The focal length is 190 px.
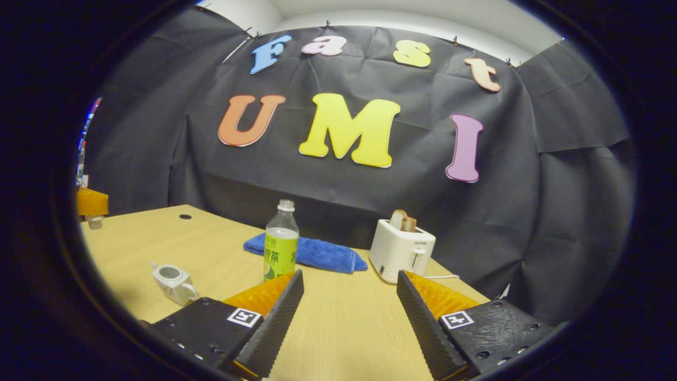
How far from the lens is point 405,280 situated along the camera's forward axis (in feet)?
0.395

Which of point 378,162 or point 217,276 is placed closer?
point 217,276

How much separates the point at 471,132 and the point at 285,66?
0.990 meters

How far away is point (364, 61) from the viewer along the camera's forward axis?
711mm

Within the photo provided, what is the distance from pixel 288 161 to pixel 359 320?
65.7 cm

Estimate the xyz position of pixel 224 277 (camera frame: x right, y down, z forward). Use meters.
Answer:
(-0.260, 0.217, 0.320)

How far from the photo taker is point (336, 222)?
27.75 inches

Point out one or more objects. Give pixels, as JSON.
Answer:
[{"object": "small white ceramic teapot", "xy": [173, 283]}]

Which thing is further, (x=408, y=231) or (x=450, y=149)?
(x=450, y=149)

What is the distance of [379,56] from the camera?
701 mm

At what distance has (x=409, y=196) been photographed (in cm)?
64.9

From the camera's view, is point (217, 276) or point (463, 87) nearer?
point (217, 276)

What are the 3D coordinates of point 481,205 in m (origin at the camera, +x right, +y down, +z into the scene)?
(0.556, 0.066, 0.577)

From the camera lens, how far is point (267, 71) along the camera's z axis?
31.44 inches

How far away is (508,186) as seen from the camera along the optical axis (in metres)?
0.538

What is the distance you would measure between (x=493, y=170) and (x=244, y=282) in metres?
0.912

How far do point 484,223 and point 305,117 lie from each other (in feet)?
2.925

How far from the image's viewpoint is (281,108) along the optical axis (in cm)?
76.4
